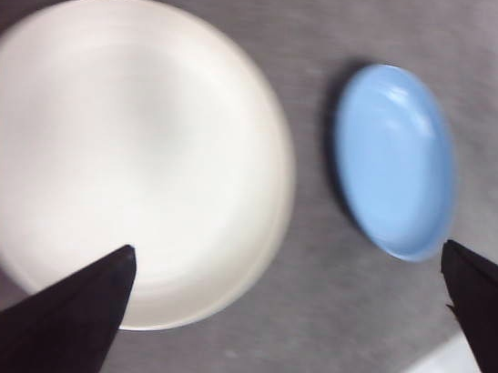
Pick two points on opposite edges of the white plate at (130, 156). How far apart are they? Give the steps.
Physical span ~ 20.3 cm
Edges: (143, 0), (143, 329)
Apparent span = 329 - 0 = 329 px
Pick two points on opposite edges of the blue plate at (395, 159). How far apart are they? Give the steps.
Physical span ~ 19.3 cm
Edges: (389, 65), (389, 254)
Apparent span = 254 - 65 = 189 px
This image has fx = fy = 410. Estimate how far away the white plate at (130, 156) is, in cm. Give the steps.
Depth = focal length * physical span / apparent span = 410 * 20.3 / 329 = 25.3 cm
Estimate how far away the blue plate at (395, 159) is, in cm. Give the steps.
Depth = focal length * physical span / apparent span = 410 * 19.3 / 189 = 41.9 cm
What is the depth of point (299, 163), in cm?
36.8
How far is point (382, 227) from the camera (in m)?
0.423
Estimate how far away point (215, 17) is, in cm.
33.1
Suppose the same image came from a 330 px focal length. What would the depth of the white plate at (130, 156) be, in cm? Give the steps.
Depth = focal length * physical span / apparent span = 330 * 20.3 / 329 = 20.4 cm
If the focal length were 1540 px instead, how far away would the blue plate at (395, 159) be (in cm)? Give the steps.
Depth = focal length * physical span / apparent span = 1540 * 19.3 / 189 = 157.3 cm
